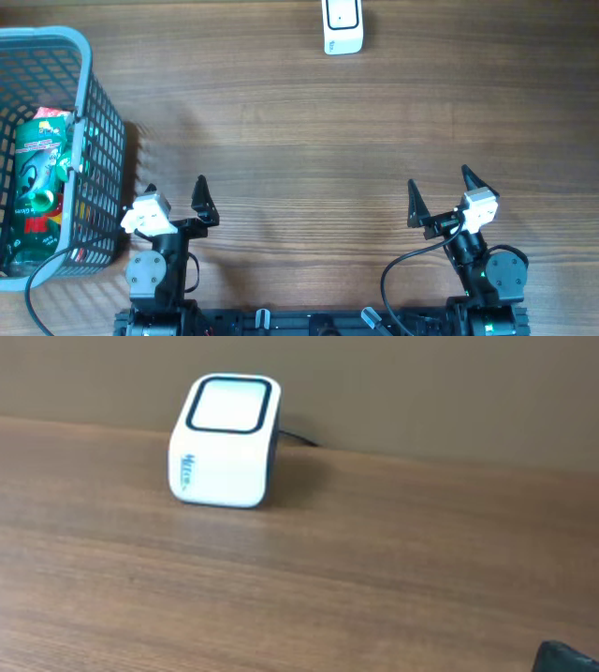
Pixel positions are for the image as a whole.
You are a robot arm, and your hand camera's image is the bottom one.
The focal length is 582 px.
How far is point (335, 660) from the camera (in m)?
0.354
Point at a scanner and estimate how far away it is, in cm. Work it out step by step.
Location: (224, 440)
Edge pixels: (173, 435), (276, 444)
Apparent size = √((276 - 173)² + (444 - 435)²) = 103 px
True size ≈ 9.3 cm
Distance = focal length · true size / apparent size = 582 · 9.3 / 103 = 52.5 cm
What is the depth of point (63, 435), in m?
0.684
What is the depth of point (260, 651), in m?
0.362
